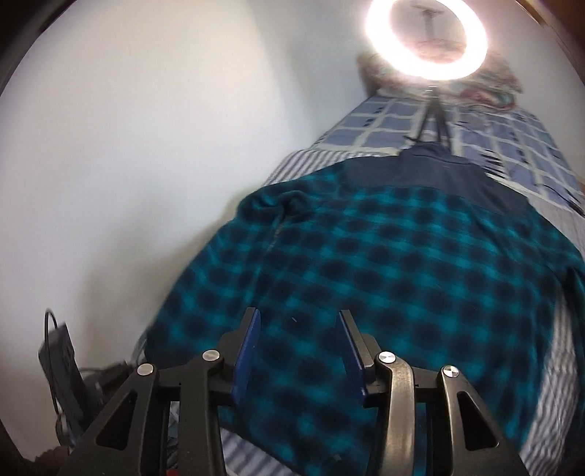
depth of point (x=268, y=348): 29.9 centimeters
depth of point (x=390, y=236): 34.0 centimeters
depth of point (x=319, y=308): 31.2 centimeters
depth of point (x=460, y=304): 23.7 centimeters
